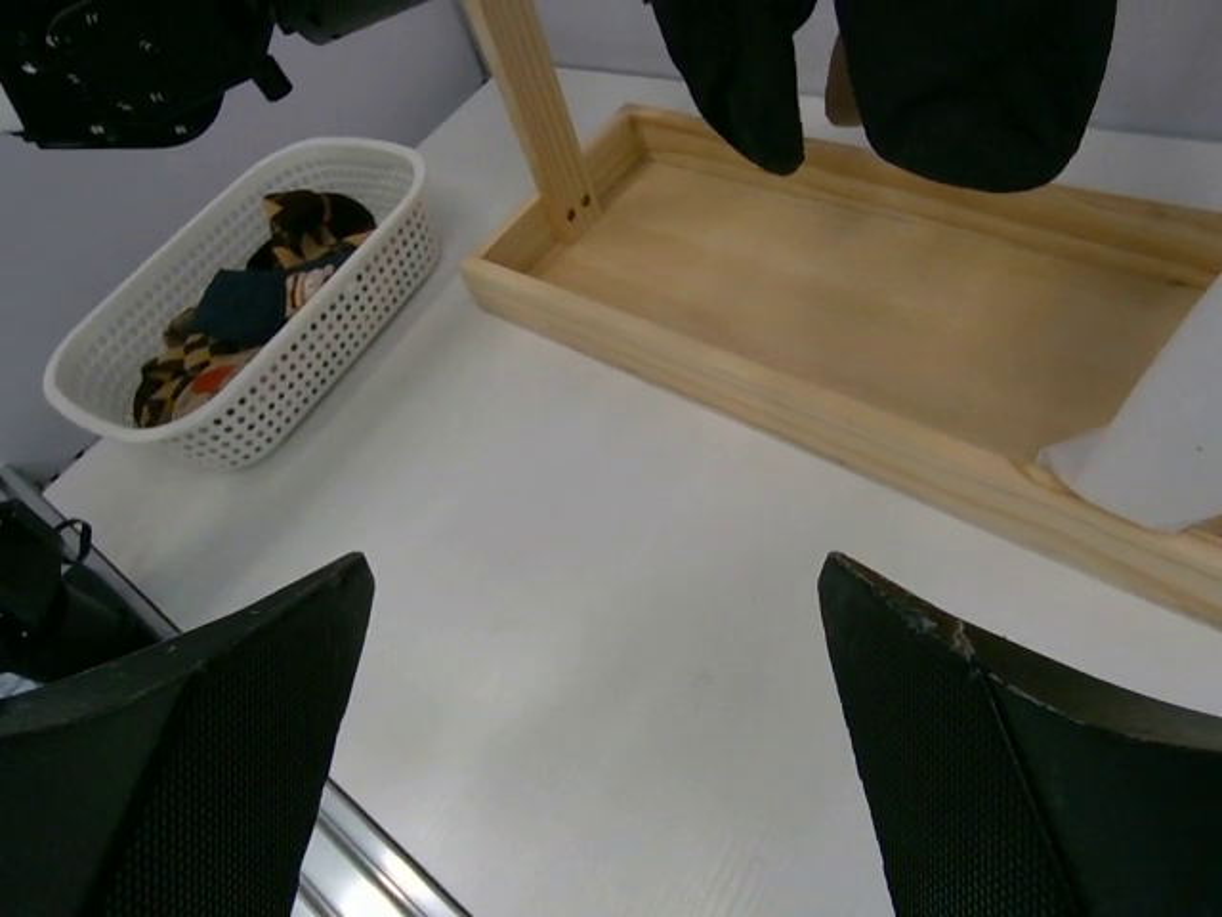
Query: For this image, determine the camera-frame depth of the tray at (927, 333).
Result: From where the picture was taken, the tray at (927, 333) is about 0.512 m away.
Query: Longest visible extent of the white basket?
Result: The longest side of the white basket is approximately 0.345 m.
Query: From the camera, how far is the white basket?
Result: The white basket lies at roughly 0.653 m from the camera.
